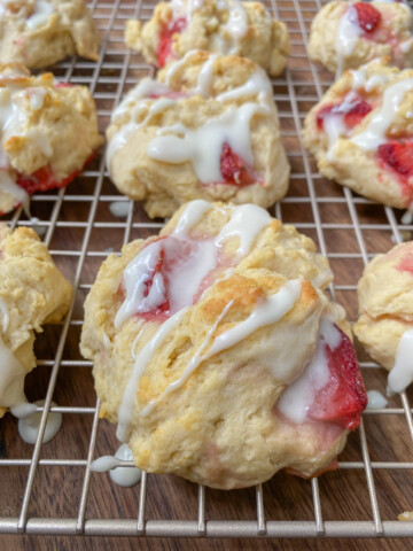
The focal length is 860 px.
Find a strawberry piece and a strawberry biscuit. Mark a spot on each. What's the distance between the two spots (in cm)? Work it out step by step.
Strawberry piece: at (341, 388), depth ≈ 21.0 cm
Strawberry biscuit: at (224, 349), depth ≈ 20.3 cm
Offset across the image ≈ 3.1 cm
Depth offset = 21.0 - 20.3 = 0.7 cm
Straight-line distance = sqrt(offset across the image^2 + depth offset^2) = sqrt(3.1^2 + 0.7^2) = 3.2 cm
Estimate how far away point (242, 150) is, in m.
0.273
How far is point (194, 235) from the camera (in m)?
0.240
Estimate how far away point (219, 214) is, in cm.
24.6
